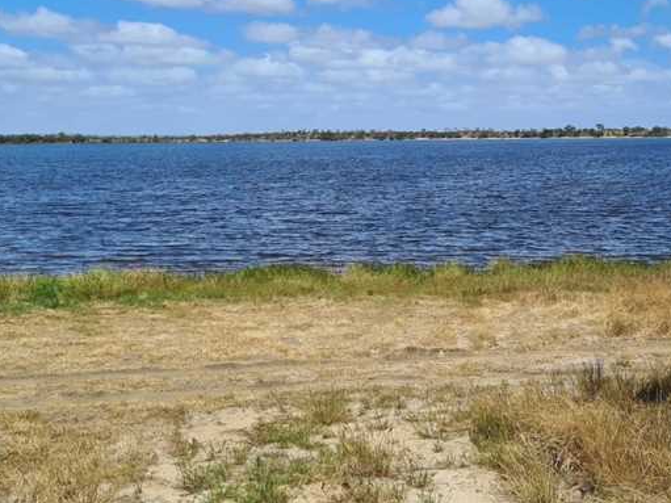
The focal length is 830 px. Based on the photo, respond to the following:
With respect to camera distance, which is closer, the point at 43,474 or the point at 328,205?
the point at 43,474

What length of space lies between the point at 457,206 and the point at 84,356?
130 ft

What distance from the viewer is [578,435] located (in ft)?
22.8

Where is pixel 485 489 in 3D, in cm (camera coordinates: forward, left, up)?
(650, -117, -186)

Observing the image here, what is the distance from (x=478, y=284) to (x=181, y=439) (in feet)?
40.1

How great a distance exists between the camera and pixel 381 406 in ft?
30.8

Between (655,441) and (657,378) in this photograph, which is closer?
(655,441)

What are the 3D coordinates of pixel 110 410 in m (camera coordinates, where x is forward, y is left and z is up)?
(9.87, 2.54, -1.81)

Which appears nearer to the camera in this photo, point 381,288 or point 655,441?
point 655,441

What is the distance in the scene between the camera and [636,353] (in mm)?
12054

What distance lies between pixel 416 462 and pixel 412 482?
474 mm

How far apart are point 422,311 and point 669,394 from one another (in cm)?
871

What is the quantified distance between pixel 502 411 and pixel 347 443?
162 cm

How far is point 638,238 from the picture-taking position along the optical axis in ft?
114

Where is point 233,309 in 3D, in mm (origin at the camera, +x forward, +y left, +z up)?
(17344, 2070, -1173)

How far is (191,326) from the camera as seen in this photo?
1551 centimetres

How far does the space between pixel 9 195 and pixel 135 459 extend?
67.0 meters

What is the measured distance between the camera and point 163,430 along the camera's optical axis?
28.7 feet

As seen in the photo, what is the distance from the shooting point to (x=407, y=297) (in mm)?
18254

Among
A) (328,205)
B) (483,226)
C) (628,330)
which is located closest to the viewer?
(628,330)

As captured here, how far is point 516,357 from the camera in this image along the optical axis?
12.2 metres

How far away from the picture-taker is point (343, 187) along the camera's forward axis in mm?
73326

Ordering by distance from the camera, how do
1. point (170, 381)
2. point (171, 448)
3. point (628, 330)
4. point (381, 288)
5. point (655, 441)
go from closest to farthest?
point (655, 441) → point (171, 448) → point (170, 381) → point (628, 330) → point (381, 288)
